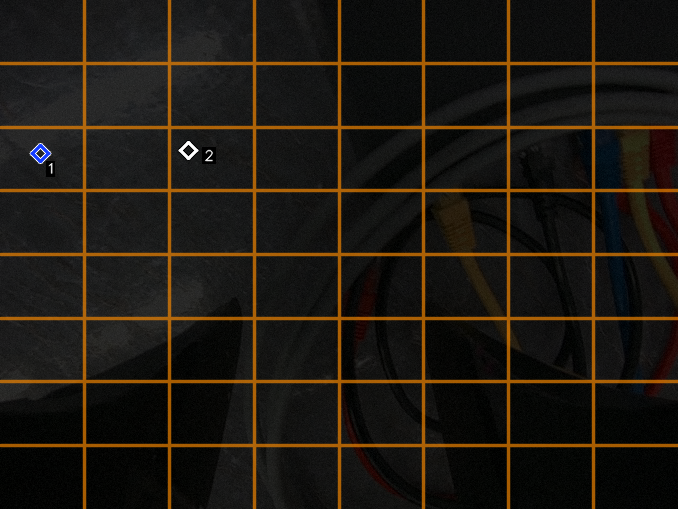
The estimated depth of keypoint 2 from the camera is 168 mm.
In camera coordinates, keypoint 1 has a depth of 160 mm.
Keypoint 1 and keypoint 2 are 55 mm apart.
